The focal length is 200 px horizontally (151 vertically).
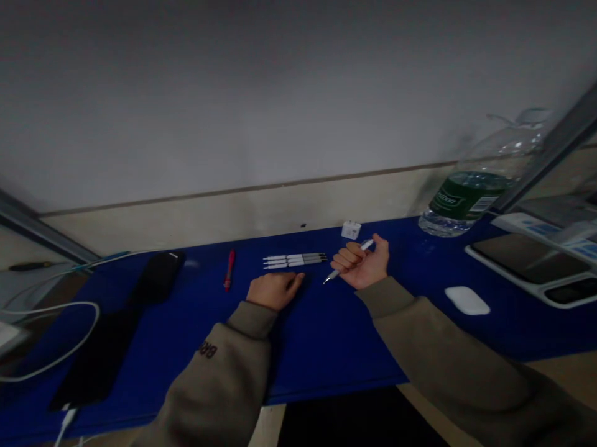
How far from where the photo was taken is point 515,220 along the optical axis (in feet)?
1.720

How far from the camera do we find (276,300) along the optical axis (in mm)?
336

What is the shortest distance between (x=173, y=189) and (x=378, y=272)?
0.435 metres

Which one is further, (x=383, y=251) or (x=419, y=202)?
(x=419, y=202)

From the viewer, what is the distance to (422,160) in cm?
46.6

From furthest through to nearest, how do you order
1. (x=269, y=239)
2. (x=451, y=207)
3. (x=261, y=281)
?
(x=269, y=239) → (x=451, y=207) → (x=261, y=281)

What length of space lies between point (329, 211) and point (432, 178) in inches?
10.07

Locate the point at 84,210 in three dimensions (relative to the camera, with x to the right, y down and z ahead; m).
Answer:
(-0.454, -0.036, 0.400)

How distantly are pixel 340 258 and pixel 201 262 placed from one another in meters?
0.332

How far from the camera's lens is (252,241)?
541 millimetres

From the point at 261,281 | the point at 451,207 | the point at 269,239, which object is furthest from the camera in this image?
the point at 269,239

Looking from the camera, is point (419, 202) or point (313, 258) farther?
point (419, 202)

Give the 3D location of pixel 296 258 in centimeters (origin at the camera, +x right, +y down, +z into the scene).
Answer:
(-0.6, 10.8, 46.7)

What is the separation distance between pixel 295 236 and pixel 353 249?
226 millimetres

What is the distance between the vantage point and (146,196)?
395 millimetres

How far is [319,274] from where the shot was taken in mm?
421

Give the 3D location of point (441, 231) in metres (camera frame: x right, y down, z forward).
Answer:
(0.351, 0.027, 0.527)

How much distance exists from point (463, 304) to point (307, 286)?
0.862 feet

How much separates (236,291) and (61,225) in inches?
17.66

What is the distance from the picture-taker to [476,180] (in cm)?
46.9

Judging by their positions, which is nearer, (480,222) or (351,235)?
(351,235)

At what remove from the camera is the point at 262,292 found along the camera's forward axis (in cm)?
34.1

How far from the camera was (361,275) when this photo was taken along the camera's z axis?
13.68 inches
